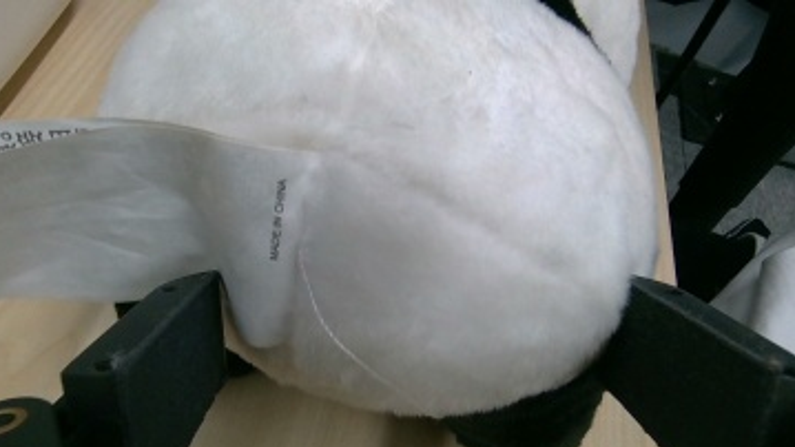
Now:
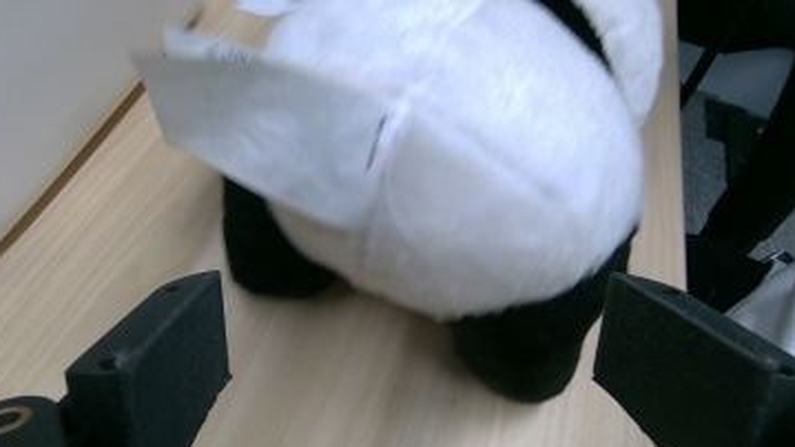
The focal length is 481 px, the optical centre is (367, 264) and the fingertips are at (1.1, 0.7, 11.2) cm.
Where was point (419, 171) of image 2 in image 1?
[352, 257]
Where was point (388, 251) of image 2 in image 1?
[326, 370]
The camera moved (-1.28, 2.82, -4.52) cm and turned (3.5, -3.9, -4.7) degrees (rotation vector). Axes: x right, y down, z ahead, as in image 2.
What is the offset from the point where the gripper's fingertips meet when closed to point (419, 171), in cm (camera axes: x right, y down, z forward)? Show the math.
In image 1: (352, 257)
Lens distortion: small
Without the rotation = (352, 257) rotated by (-3.5, 3.9, 4.7) degrees = (384, 287)
Parallax in y = 287 − 171 = 116 px
Pixels from centre = 287 − 264 = 23 px
Depth = (focal length × move down − pixels from centre × move ahead) / parallax = (481 × 2.82 − 23 × (-4.52)) / 116 = (1356.42 − (-103.96)) / 116 = 1460.38 / 116 = 12.6 cm
Right of the camera = (x − centre x) × depth / focal length = (419 − 367) × 12.6 / 481 = 1.4 cm
Down from the camera = (y − centre y) × depth / focal length = (171 − 264) × 12.6 / 481 = -2.4 cm
From the fingertips = (right, down, depth) − fingertips = (1.4, -2.4, 12.6) − (1.1, 0.7, 11.2) = (0.3, -3.1, 1.4) cm
Between the fingers? no
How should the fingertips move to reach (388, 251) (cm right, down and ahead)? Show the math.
In image 1: (326, 370)
Lens distortion: small
Without the rotation = (326, 370) rotated by (-3.5, 3.9, 4.7) degrees = (349, 398)
Parallax in y = 398 − 251 = 147 px
Pixels from centre = 398 − 264 = 134 px
Depth = (focal length × move down − pixels from centre × move ahead) / parallax = (481 × 2.82 − 134 × (-4.52)) / 147 = (1356.42 − (-605.68)) / 147 = 1962.1 / 147 = 13.3 cm
Right of the camera = (x − centre x) × depth / focal length = (388 − 367) × 13.3 / 481 = 0.6 cm
Down from the camera = (y − centre y) × depth / focal length = (251 − 264) × 13.3 / 481 = -0.4 cm
From the fingertips = (right, down, depth) − fingertips = (0.6, -0.4, 13.3) − (1.1, 0.7, 11.2) = (-0.5, -1.1, 2.1) cm
Between the fingers? no
